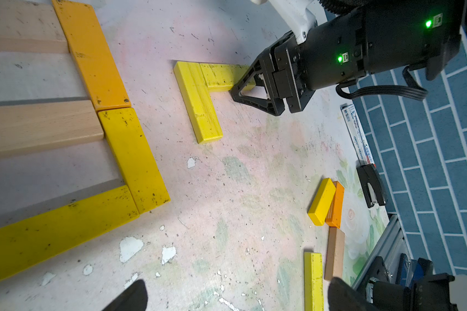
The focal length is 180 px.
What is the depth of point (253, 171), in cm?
26.6
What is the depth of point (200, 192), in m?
0.213
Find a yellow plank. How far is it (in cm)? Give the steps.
Position in the image: (21, 245)
Endpoints: (45, 213), (62, 252)
Span in the image = √((62 − 45)² + (252 − 213)²) = 43 px
True span ≈ 2.8 cm
Distance = focal length × true span ÷ span in the image = 180 × 2.8 ÷ 43 = 11.7 cm
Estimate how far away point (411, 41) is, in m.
0.137
